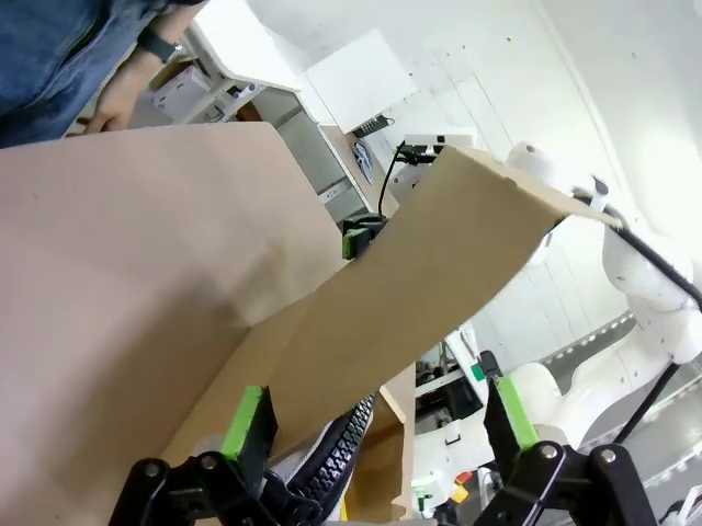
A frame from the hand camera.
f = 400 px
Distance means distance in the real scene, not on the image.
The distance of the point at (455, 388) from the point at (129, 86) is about 2.49 m.
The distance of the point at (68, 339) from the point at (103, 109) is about 0.32 m.
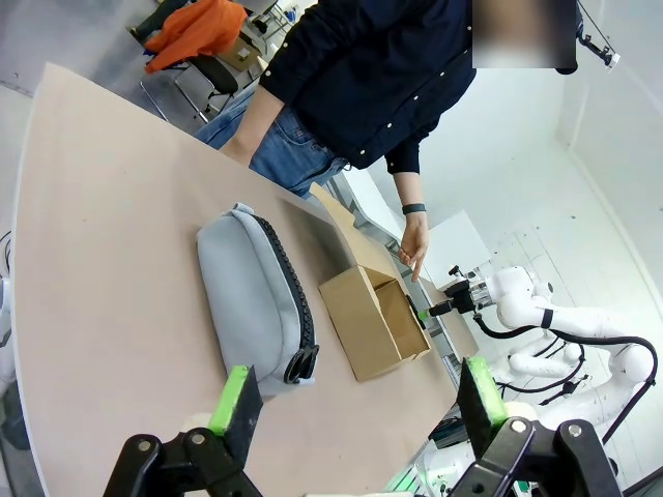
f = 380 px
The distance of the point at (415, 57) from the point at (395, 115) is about 0.15 m.
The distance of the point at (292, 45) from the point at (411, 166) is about 0.48 m.
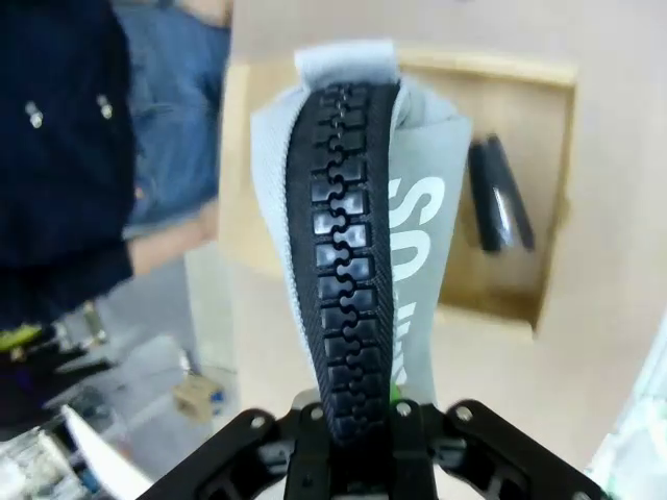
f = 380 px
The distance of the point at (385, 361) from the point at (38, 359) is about 3.28 m.
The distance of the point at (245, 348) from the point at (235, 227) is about 0.24 m.
